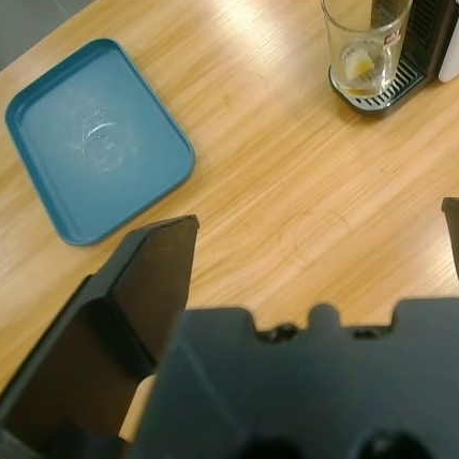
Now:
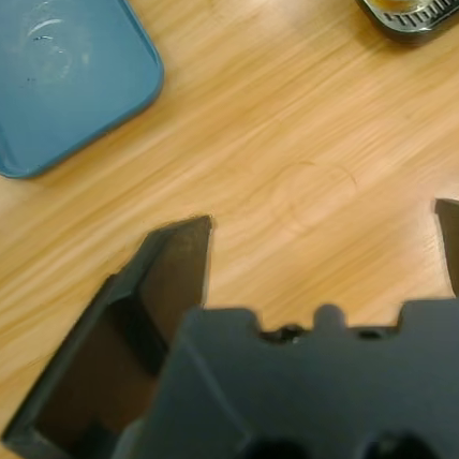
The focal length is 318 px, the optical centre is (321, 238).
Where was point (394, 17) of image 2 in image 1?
[363, 100]
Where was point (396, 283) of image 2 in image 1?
[387, 302]
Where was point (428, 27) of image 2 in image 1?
[390, 103]
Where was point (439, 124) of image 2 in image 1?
[408, 173]
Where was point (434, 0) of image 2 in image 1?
[392, 84]
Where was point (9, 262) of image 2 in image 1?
hidden
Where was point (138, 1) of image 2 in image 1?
[172, 105]
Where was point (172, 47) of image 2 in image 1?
[199, 136]
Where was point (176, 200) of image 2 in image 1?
[207, 250]
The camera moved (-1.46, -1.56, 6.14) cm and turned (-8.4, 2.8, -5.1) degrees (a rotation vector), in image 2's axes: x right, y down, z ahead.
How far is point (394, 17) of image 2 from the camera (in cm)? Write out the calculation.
Same point in image 1: (363, 100)
Lens distortion: small
With the camera's turn undone = (363, 100) rotated by (8.4, -2.8, 5.1) degrees = (365, 46)
Shift in x = 365 - 394 = -29 px
Pixels from centre = 365 - 321 = 44 px
Depth = (focal length * move right - pixels from centre * move ahead) / shift = (318 * (-1.46) - 44 * 6.14) / (-29) = (-464.28 - 270.16) / (-29) = -734.44 / (-29) = 25.3 cm
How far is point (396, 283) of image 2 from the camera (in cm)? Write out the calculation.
Same point in image 1: (387, 302)
Lens distortion: small
With the camera's turn undone = (387, 302) rotated by (8.4, -2.8, 5.1) degrees = (366, 259)
Shift in x = 366 - 396 = -30 px
Pixels from centre = 366 - 321 = 45 px
Depth = (focal length * move right - pixels from centre * move ahead) / shift = (318 * (-1.46) - 45 * 6.14) / (-30) = (-464.28 - 276.3) / (-30) = -740.58 / (-30) = 24.7 cm
